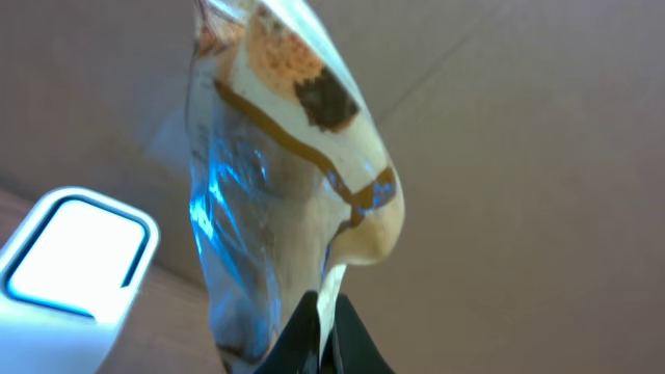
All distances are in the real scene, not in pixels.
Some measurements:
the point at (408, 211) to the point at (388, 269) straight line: 7.8 centimetres.
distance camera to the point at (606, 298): 40.1 centimetres.
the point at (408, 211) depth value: 33.4 centimetres.
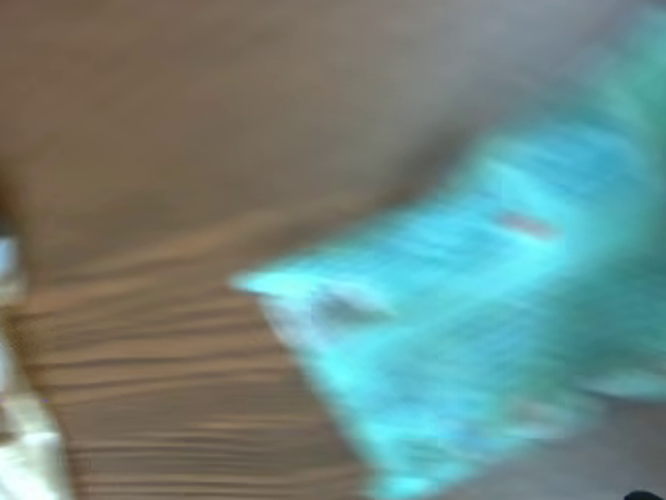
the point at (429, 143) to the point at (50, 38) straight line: 13.2 centimetres.
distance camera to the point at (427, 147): 17.5 centimetres.
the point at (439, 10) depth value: 16.5 centimetres.
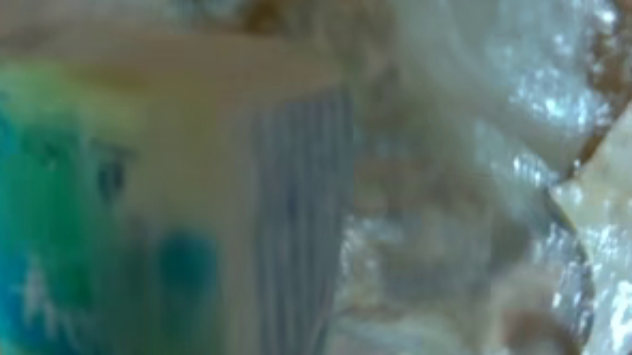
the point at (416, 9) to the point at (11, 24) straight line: 11.9 centimetres.
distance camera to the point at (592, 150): 17.5 centimetres.
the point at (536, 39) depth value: 16.3 centimetres.
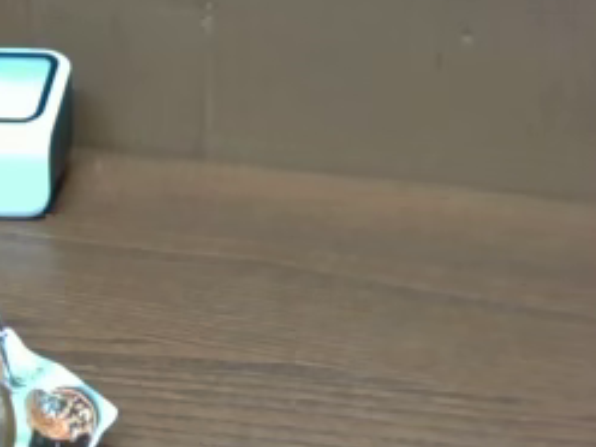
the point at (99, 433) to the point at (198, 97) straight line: 35.1 centimetres.
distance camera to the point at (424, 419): 37.7 centimetres.
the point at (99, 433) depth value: 32.4 centimetres.
